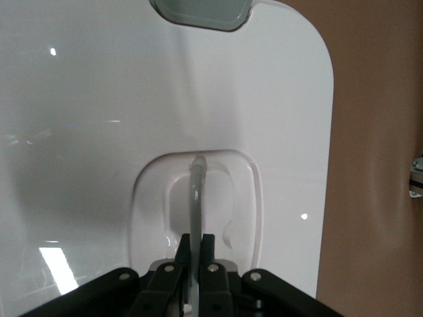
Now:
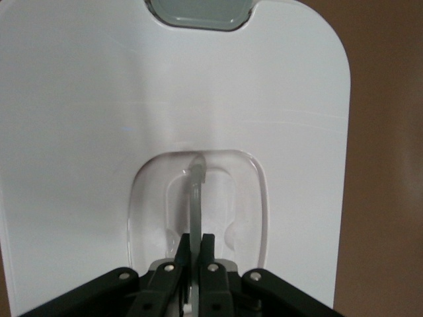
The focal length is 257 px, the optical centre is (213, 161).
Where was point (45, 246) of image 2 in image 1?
hidden
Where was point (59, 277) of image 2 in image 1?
hidden
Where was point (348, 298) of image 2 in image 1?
[324, 301]
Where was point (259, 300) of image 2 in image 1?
on the gripper
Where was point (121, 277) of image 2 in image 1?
on the gripper
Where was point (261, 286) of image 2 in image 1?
on the gripper
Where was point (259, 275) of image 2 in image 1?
on the gripper
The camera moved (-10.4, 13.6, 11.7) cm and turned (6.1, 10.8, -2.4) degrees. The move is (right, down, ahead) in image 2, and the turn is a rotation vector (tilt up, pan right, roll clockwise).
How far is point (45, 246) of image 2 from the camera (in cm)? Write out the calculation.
Match in image 1: hidden, so can't triangulate
Depth by eye ≈ 16.7 cm
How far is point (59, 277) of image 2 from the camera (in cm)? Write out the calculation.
Match in image 1: hidden, so can't triangulate
Depth by eye ≈ 17.1 cm
